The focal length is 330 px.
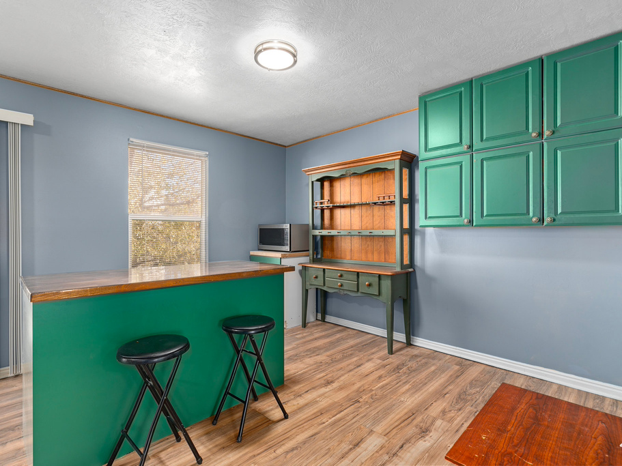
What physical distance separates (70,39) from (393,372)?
3.52m

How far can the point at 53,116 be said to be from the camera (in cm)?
289

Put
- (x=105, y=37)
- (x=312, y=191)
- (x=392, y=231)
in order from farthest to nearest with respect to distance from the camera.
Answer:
1. (x=312, y=191)
2. (x=392, y=231)
3. (x=105, y=37)

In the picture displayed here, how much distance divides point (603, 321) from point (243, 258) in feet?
12.0

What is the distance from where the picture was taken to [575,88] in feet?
7.85

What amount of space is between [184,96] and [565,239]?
3.53 meters

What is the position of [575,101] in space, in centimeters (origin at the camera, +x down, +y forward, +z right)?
(-94, 239, 188)

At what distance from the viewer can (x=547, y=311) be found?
2.72 m

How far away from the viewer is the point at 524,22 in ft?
6.95

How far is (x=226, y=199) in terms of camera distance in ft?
13.8

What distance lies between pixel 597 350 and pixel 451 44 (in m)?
2.49

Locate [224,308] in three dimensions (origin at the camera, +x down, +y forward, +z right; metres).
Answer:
(0.52, 2.24, -0.60)

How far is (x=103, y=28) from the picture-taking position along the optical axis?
6.81ft

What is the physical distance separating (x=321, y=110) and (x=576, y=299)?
2.84 m

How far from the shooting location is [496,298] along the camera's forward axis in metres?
2.98

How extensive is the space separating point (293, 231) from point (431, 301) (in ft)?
5.95

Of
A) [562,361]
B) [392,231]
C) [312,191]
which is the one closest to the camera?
[562,361]

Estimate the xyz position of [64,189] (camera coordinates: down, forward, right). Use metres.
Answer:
(-0.40, 2.94, -2.28)

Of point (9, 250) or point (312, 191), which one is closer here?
point (9, 250)

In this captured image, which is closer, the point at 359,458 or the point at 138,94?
the point at 359,458

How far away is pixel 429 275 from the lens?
344 centimetres

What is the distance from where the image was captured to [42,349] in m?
1.54

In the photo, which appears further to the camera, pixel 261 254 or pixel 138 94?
pixel 261 254
